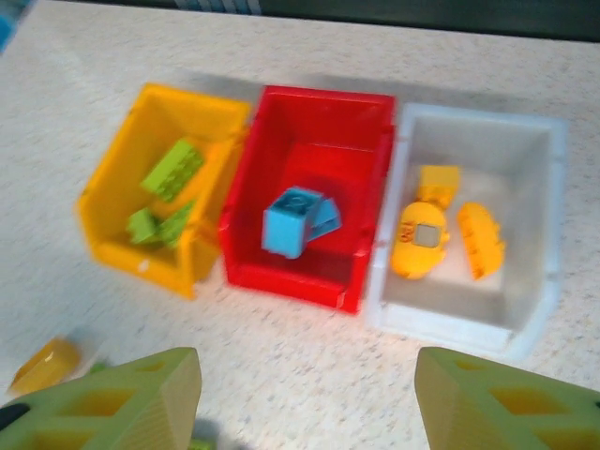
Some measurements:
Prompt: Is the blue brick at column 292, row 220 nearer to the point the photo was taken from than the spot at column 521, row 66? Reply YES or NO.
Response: YES

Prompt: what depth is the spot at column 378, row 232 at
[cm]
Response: 27.2 cm from the camera.

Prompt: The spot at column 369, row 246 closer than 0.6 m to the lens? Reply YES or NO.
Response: YES

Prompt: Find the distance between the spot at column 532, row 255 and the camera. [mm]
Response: The depth is 266 mm.

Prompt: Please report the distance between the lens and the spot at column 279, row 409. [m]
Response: Maybe 0.313 m.

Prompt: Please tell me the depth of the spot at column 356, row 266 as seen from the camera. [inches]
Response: Somewhere near 10.7 in.

